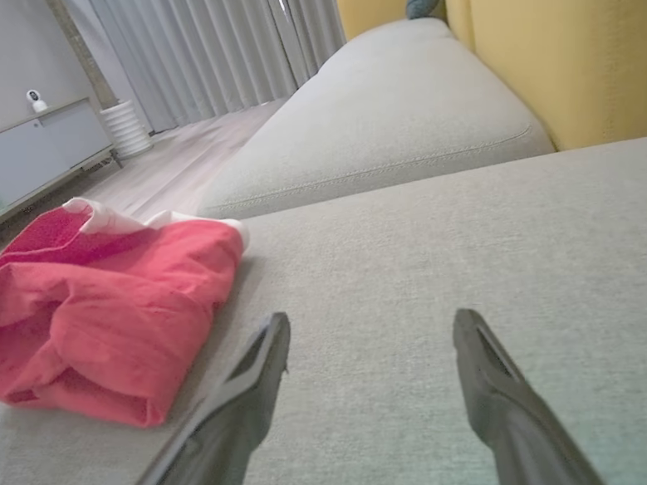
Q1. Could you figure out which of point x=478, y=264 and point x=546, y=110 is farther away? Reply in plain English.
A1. Point x=546, y=110 is farther.

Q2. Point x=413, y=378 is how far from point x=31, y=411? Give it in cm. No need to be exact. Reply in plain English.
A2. They're about 23 cm apart.

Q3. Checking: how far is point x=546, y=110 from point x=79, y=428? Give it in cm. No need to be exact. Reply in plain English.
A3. I'd say 66 cm.

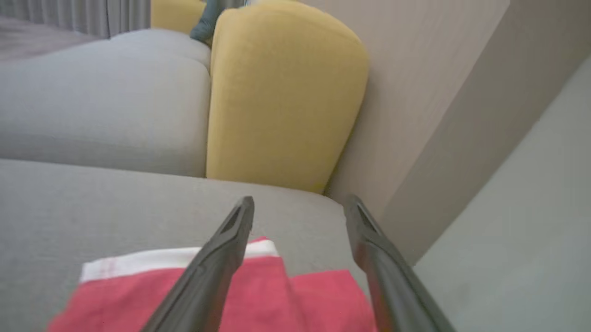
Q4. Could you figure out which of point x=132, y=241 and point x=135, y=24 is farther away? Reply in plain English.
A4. Point x=135, y=24 is farther.

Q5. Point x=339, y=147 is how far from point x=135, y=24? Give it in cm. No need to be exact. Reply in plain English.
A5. They're about 355 cm apart.

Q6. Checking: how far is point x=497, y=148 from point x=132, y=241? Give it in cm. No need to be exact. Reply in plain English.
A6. I'd say 59 cm.

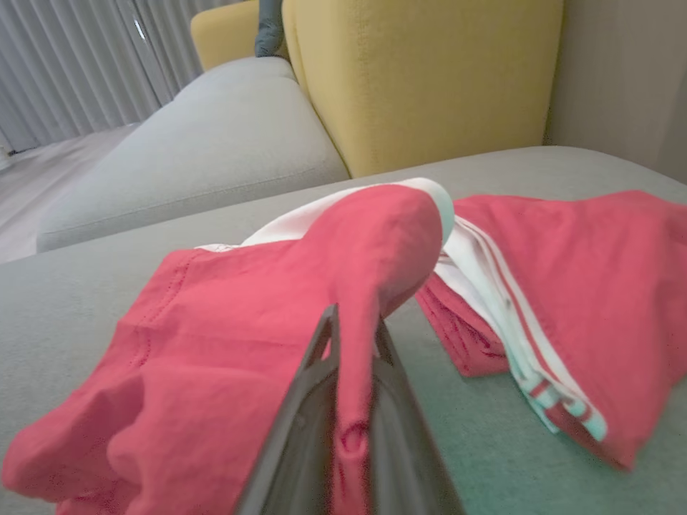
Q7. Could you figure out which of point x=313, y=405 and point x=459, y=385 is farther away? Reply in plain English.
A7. Point x=459, y=385 is farther.

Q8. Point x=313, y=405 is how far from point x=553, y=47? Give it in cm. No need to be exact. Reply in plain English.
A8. They're about 60 cm apart.

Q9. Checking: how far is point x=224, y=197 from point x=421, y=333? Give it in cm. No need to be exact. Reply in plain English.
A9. I'd say 48 cm.

